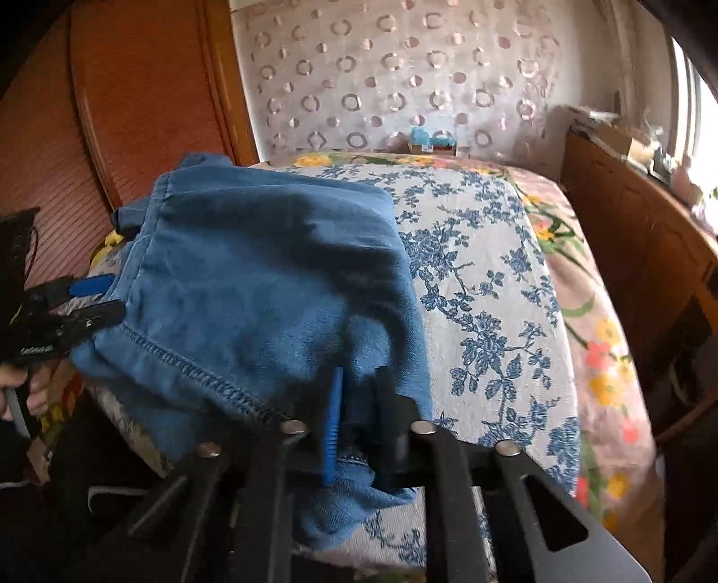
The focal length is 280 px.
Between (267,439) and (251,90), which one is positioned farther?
(251,90)

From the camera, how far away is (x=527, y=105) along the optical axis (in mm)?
1235

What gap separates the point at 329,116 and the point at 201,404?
88.83 inches

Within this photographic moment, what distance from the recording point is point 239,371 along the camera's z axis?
0.14m

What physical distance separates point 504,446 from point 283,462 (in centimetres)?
6.2

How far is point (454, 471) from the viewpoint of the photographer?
0.202 ft

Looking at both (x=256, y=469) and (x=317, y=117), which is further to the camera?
(x=317, y=117)

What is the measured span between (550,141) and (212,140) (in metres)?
2.10

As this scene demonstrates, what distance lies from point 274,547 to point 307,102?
238.3cm

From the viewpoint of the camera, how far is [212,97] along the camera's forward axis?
95.6 cm

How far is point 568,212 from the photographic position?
2.645 feet

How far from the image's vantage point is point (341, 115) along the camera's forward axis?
5.734 feet

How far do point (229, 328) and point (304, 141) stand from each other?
2.33 meters

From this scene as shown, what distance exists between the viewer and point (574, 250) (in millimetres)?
610

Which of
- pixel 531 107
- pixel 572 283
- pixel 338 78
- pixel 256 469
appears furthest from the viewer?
pixel 338 78

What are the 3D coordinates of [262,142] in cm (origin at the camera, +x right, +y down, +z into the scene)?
(-75.5, -148.9, 205.3)

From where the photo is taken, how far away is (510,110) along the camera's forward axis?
52.10 inches

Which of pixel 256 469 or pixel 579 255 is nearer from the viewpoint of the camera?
pixel 256 469

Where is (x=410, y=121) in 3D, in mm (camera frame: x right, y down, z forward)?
(428, -1379, 1661)

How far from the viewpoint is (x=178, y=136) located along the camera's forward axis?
0.89 meters

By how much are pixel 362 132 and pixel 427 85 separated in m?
0.61

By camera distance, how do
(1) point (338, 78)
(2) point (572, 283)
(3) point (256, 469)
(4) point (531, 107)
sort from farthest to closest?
(1) point (338, 78) > (4) point (531, 107) > (2) point (572, 283) > (3) point (256, 469)

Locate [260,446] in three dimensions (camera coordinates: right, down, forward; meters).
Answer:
(-0.025, 0.036, 0.070)
